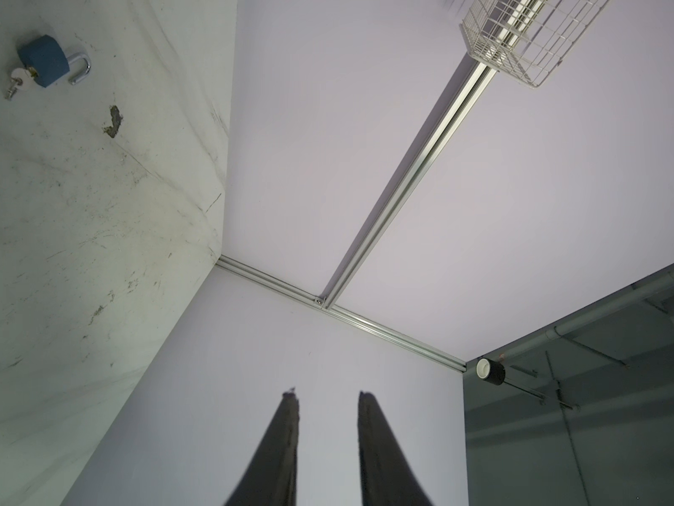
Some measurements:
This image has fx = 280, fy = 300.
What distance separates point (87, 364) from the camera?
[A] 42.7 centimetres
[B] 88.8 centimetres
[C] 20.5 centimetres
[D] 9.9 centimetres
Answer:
[A] 42.7 centimetres
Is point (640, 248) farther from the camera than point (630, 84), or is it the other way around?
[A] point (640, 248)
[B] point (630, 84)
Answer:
[A] point (640, 248)
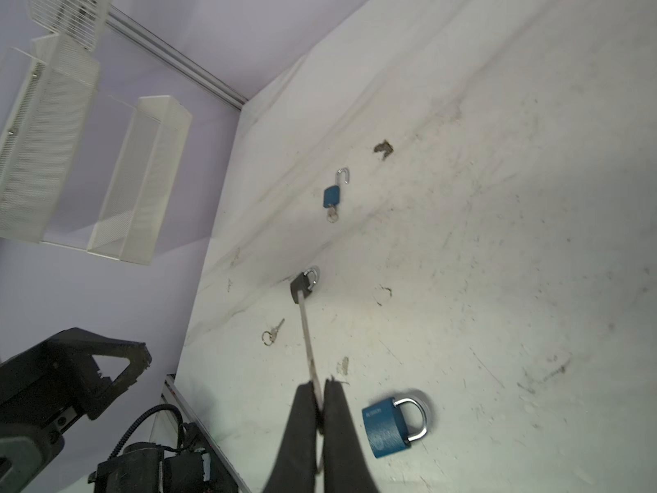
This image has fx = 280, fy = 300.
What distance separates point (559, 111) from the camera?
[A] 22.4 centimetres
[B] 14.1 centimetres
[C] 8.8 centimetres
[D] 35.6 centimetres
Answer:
[A] 22.4 centimetres
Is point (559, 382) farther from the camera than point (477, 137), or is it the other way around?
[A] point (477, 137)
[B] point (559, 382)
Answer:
[A] point (477, 137)
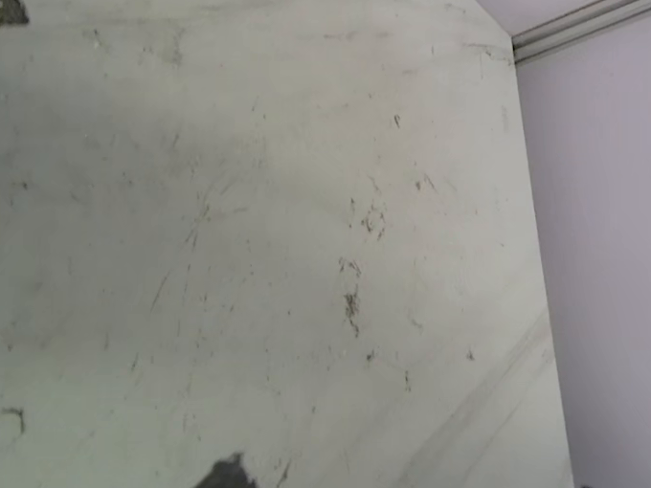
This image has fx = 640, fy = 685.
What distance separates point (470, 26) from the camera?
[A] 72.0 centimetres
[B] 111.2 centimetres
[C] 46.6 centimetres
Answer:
[A] 72.0 centimetres
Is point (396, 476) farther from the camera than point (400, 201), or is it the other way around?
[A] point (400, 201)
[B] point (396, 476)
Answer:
[A] point (400, 201)
